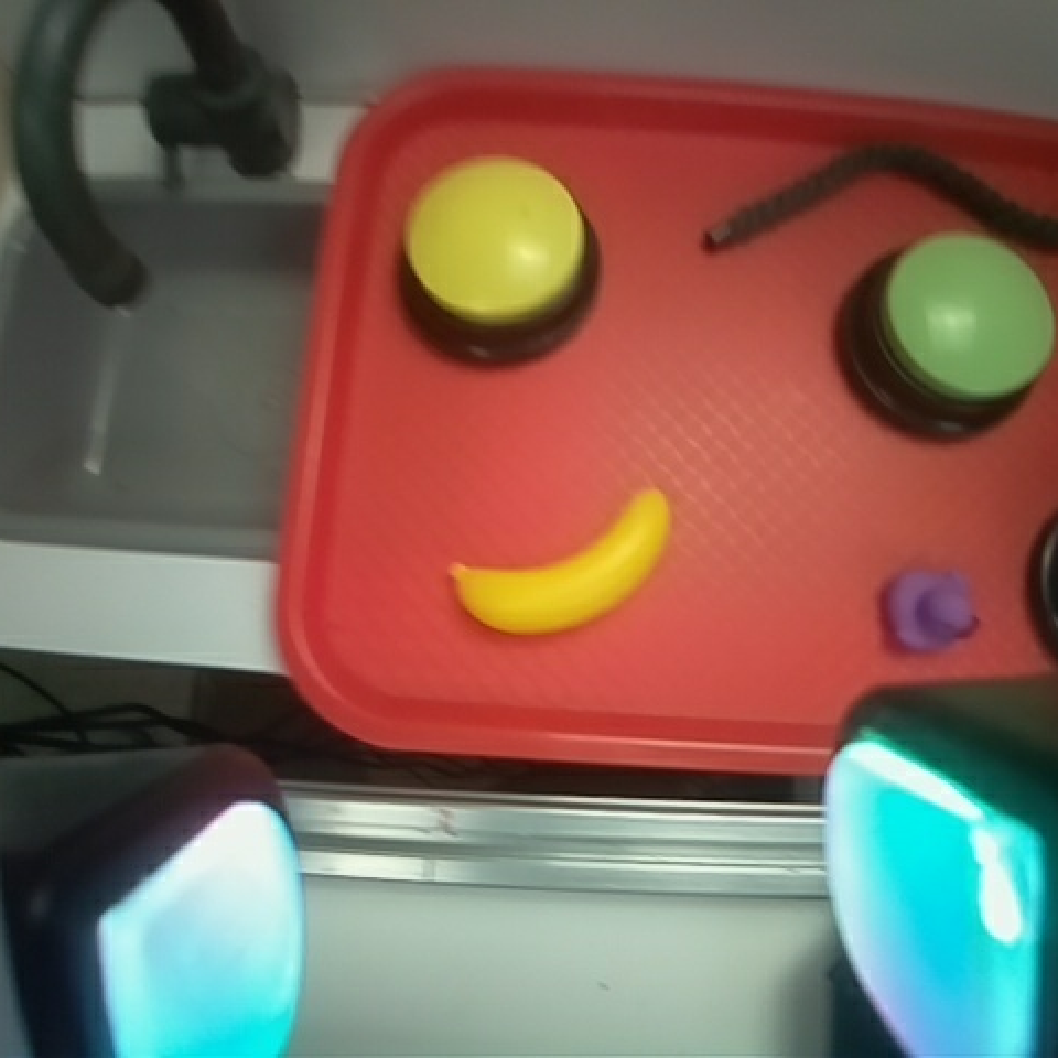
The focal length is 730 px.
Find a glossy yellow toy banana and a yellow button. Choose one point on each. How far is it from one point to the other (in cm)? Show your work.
Glossy yellow toy banana: at (569, 594), depth ≈ 27.2 cm
Yellow button: at (497, 230), depth ≈ 28.0 cm
Gap across the image ≈ 14.3 cm
Depth gap = 28.0 − 27.2 = 0.8 cm
Total distance = √(gap across the image² + depth gap²) = √(14.3² + 0.8²) = 14.3 cm
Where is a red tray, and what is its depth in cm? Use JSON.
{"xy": [697, 386], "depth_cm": 30.8}
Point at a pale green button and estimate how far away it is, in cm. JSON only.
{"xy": [970, 320], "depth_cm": 27.8}
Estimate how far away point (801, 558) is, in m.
0.30
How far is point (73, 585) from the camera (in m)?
0.30
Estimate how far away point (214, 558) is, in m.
0.30
